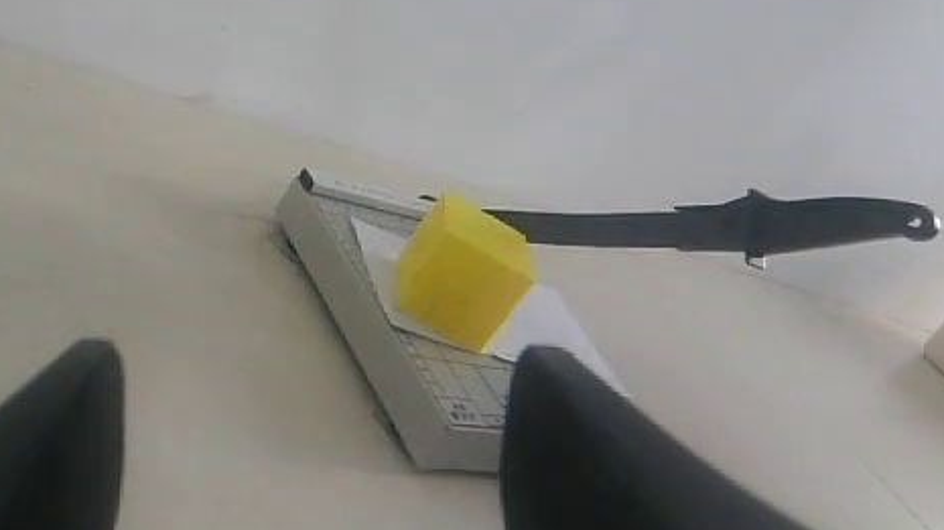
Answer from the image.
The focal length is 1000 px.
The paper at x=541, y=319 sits 27 inches from the camera.
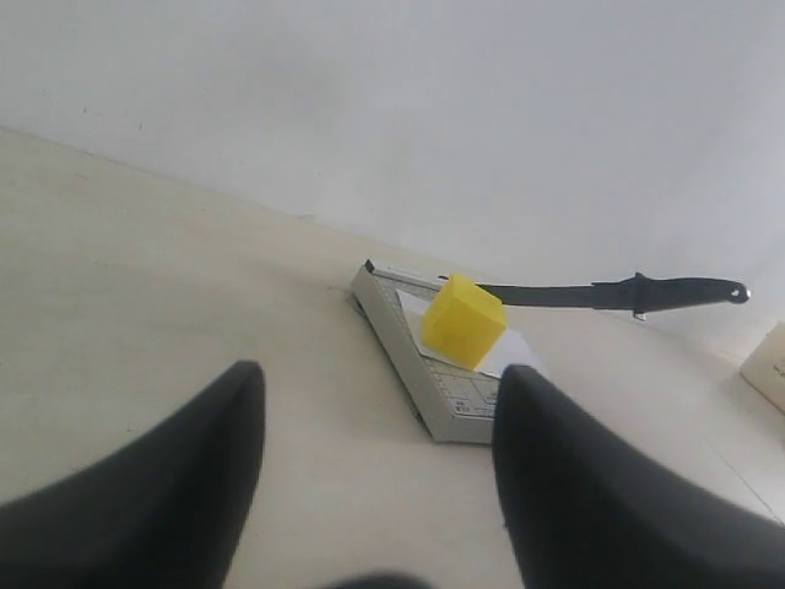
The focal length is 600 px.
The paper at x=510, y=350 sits 27 inches from the camera.
